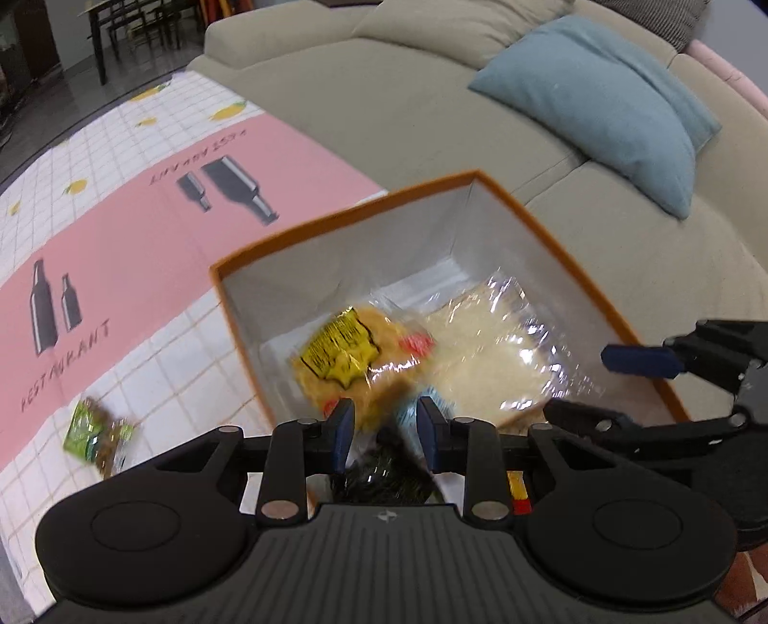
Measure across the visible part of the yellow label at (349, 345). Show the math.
Physical size ≈ 4.4 cm
Opposite edges: (318, 376), (367, 329)
Size in pixels = sqrt((367 - 318)^2 + (376 - 329)^2) = 68 px
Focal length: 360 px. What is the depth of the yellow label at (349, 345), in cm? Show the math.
Distance from the camera = focal length * physical size / size in pixels = 360 * 4.4 / 68 = 23.3 cm
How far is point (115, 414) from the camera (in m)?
0.25
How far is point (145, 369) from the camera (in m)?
0.28
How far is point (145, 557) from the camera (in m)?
0.04
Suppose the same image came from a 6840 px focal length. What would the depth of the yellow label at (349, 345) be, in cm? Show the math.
Distance from the camera = focal length * physical size / size in pixels = 6840 * 4.4 / 68 = 442.6 cm
